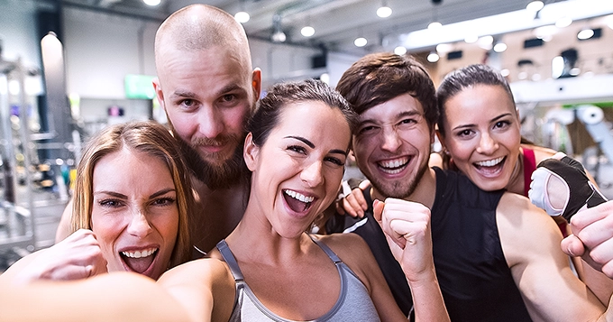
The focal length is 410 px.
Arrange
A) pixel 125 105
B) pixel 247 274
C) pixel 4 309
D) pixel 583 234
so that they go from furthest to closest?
pixel 125 105 > pixel 247 274 > pixel 583 234 > pixel 4 309

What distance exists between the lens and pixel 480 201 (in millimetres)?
1847

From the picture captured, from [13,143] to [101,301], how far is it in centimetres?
599

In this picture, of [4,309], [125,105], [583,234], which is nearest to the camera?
[4,309]

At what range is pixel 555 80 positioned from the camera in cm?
934

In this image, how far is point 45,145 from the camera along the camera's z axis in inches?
259

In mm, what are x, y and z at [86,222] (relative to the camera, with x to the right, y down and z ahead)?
(-787, 220, 1463)

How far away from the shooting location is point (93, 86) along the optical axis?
30.7 feet

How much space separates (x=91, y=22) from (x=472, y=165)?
9.79 meters

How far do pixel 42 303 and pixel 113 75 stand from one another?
33.8ft

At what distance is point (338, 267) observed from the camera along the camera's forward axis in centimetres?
156

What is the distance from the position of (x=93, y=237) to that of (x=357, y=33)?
40.0 ft

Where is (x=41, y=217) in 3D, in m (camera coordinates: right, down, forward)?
(-4.75, 1.02, 7.32)

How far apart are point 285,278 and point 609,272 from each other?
98 cm

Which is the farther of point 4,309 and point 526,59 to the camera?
point 526,59

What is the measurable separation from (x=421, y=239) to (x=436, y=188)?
0.71 meters

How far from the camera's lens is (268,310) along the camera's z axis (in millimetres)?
1310

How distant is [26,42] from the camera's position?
27.5 feet

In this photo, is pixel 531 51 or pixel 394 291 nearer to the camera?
pixel 394 291

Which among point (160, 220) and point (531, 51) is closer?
point (160, 220)

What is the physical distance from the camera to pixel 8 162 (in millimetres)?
5012

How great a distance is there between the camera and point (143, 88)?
32.6ft

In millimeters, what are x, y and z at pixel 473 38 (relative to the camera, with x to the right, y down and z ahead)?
(4221, -3095, 10297)
